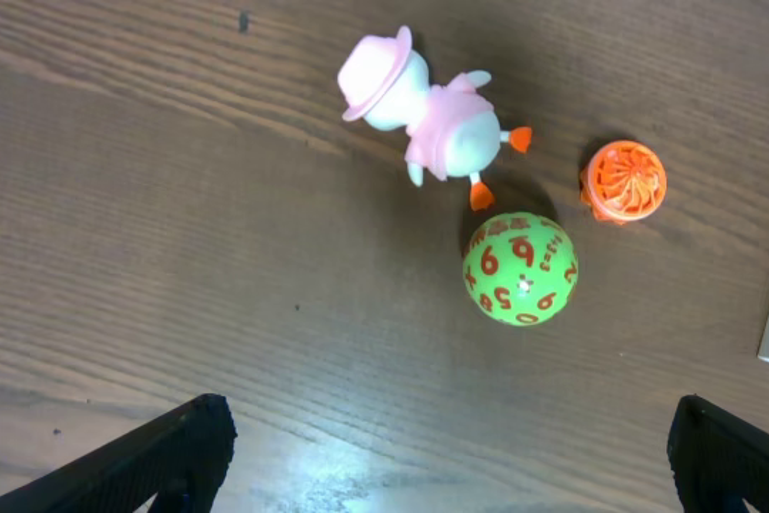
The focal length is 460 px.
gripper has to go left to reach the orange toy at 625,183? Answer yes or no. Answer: no
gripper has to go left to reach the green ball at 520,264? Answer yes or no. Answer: no
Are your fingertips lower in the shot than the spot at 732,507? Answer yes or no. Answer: no
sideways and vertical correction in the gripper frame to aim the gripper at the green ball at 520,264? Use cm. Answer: right by 4.1 centimetres, down by 3.8 centimetres
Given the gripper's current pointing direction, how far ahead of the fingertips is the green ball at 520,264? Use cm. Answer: roughly 14.6 centimetres
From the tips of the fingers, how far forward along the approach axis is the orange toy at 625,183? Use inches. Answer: roughly 8.5 inches
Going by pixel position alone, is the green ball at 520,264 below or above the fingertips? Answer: above
